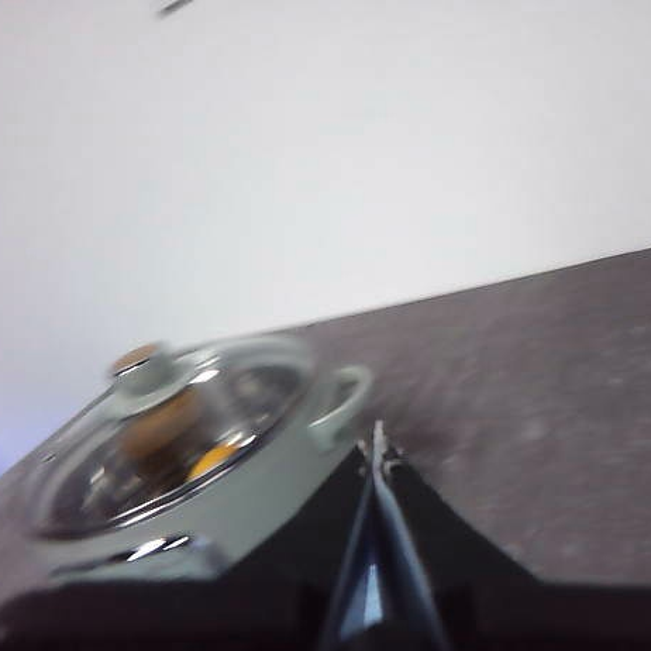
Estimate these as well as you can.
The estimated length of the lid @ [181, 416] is 9 inches.
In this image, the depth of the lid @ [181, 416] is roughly 22 inches.
